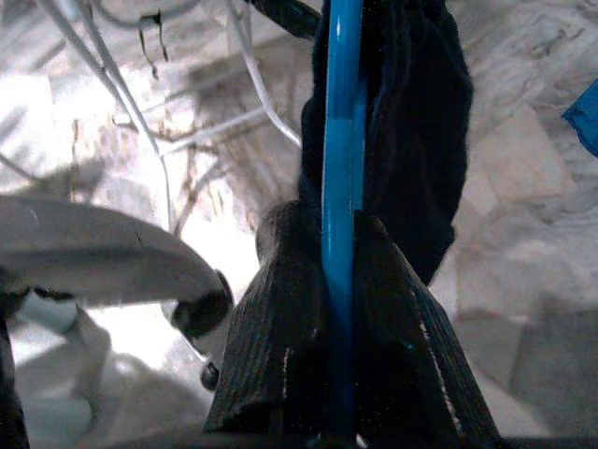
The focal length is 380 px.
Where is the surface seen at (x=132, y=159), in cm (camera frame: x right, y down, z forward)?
(-50.7, -18.1, 115.6)

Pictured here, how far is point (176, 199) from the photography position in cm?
105.0

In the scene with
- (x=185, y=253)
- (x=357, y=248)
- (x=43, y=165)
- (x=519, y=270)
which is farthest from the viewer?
(x=43, y=165)

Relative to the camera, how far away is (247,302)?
0.214ft

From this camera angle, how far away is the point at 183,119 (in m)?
1.22

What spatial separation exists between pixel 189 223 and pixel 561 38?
1.28 metres

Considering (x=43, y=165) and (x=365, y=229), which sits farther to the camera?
(x=43, y=165)

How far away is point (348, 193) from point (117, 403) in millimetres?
932

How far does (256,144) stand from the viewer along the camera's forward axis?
3.677 feet

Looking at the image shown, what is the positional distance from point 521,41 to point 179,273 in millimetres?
1320

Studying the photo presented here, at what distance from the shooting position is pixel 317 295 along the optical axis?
63mm

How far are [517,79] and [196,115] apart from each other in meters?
0.99

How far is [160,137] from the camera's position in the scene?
119.2 cm

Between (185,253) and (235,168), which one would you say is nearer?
(185,253)

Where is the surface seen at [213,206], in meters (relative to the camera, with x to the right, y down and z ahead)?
(-0.228, -0.034, 1.019)

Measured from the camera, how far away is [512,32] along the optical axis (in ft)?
4.11

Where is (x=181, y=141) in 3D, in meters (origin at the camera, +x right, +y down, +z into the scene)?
(-0.355, -0.234, 1.153)

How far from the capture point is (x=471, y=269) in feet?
2.81

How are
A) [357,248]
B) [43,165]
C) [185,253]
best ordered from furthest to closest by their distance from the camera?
[43,165] > [185,253] > [357,248]

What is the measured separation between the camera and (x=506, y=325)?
0.79 meters

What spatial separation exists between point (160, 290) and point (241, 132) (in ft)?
2.62

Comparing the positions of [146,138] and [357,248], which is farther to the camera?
[146,138]

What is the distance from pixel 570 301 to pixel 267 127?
878 mm
